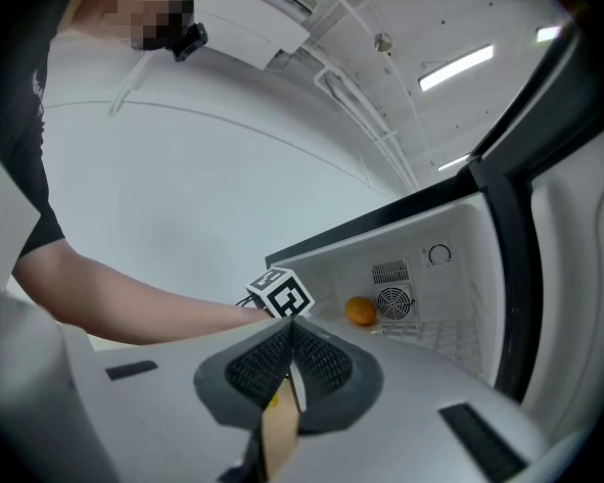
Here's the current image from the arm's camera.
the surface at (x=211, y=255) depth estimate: 517 mm.
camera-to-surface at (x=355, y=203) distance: 1514 mm.
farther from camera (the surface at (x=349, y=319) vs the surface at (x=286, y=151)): The surface at (x=286, y=151).
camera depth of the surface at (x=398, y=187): 3420 mm.
